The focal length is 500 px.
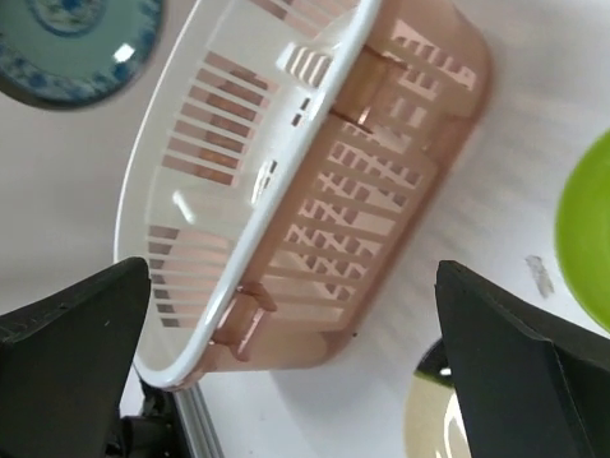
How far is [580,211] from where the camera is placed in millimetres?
315

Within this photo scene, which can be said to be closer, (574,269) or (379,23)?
(379,23)

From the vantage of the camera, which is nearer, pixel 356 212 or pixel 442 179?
pixel 356 212

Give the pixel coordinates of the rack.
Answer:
[273,146]

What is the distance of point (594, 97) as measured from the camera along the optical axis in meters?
0.334

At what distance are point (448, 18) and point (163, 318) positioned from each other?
0.371 meters

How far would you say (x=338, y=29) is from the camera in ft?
1.804

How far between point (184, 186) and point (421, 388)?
0.361 m

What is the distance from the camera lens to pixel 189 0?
0.682 m

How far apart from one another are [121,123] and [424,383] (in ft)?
1.865

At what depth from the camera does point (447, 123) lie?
0.375m

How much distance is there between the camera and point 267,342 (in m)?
0.393

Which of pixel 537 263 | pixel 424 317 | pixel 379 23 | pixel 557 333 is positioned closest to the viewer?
pixel 557 333

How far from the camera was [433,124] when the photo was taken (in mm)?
366

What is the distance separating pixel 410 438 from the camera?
38.5 cm

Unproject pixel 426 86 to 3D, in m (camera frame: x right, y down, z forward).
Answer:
(0.084, -0.099, 0.341)

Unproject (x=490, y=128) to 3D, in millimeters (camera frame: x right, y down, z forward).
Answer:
(149, -81, 396)

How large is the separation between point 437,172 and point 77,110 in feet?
0.889
